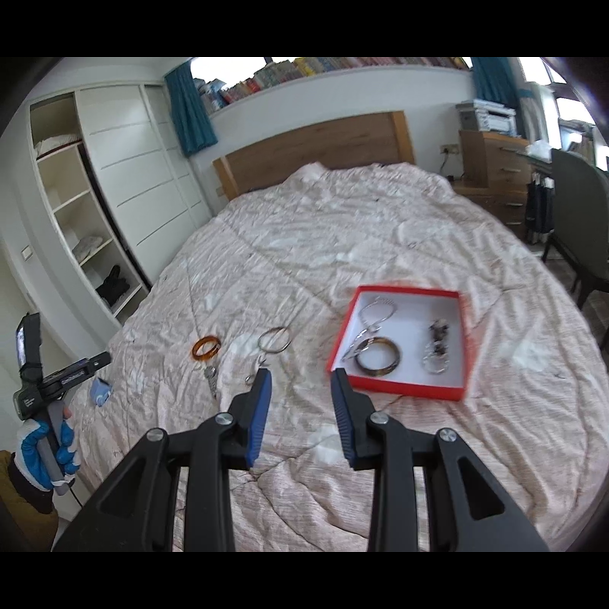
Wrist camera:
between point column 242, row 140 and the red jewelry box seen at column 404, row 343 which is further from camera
Point column 242, row 140.
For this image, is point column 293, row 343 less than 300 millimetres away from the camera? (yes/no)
No.
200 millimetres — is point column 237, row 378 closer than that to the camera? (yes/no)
No.
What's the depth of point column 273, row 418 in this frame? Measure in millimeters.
~332 millimetres.
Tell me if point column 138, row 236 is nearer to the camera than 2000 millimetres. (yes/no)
Yes.
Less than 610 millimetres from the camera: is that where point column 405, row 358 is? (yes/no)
Yes.
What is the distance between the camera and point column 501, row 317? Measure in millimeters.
~307 millimetres.
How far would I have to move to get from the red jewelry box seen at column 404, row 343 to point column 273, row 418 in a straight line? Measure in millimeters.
~246 millimetres.
